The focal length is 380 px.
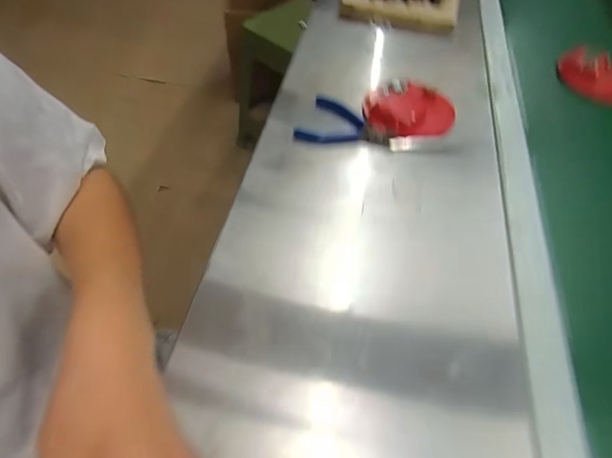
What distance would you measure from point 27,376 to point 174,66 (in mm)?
1594

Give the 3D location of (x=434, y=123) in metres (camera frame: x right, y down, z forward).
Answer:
(0.166, -0.137, 0.491)

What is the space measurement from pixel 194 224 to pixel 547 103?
1306 millimetres

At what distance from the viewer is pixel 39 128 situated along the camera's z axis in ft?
0.88

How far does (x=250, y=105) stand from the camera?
1.48 m

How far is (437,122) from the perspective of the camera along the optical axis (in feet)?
1.61

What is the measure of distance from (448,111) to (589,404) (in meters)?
0.82

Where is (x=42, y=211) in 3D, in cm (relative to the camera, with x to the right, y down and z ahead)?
(-19.9, -1.4, 28.7)

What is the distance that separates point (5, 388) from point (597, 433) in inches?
43.10

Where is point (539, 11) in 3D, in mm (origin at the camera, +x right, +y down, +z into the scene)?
(707, -661, 1150)

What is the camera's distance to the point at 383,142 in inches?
18.97

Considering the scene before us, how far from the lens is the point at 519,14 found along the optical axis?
1.17m

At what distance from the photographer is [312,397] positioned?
158.0 centimetres

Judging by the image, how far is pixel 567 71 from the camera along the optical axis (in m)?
0.56

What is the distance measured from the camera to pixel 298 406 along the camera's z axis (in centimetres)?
155.3

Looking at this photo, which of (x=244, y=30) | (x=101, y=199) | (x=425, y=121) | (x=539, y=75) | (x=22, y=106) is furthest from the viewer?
(x=539, y=75)

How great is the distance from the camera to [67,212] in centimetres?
30.5

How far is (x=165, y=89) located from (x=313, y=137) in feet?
4.46

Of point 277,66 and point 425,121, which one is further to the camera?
point 277,66

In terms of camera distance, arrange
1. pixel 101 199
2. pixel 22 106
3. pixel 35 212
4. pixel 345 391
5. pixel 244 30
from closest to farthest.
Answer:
pixel 22 106, pixel 35 212, pixel 101 199, pixel 244 30, pixel 345 391

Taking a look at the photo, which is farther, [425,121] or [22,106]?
[425,121]

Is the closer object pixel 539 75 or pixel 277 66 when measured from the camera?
pixel 277 66

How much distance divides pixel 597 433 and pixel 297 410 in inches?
40.04
